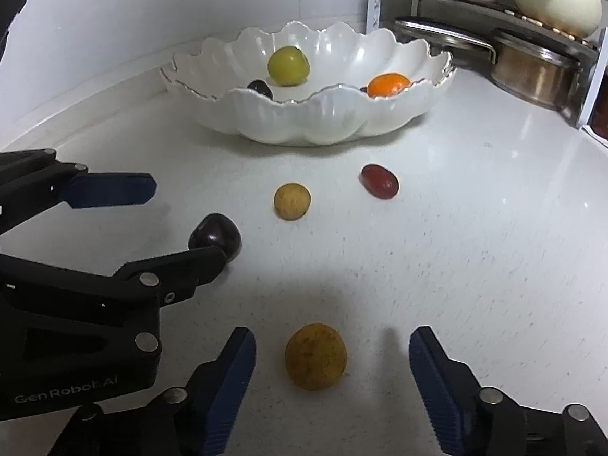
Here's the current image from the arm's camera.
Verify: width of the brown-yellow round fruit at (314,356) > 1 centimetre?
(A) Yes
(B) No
A

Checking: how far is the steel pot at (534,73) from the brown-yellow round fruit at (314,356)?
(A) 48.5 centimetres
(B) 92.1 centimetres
A

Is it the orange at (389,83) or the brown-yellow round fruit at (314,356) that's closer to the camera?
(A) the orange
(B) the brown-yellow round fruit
B

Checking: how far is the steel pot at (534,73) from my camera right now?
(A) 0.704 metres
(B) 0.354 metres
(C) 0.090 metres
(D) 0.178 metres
B

